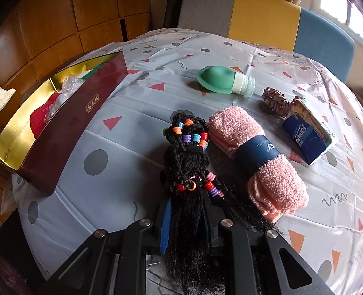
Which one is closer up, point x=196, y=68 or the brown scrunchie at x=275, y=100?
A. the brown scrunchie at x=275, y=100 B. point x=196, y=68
A.
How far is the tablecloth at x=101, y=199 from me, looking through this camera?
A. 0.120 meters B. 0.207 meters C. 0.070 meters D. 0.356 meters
A.
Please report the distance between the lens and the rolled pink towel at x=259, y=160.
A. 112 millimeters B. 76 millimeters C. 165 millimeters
A.
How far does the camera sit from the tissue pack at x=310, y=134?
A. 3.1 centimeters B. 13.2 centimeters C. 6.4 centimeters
B.
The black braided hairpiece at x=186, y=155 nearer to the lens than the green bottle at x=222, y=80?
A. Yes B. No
A.
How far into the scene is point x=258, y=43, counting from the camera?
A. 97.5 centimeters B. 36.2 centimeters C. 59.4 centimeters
C.
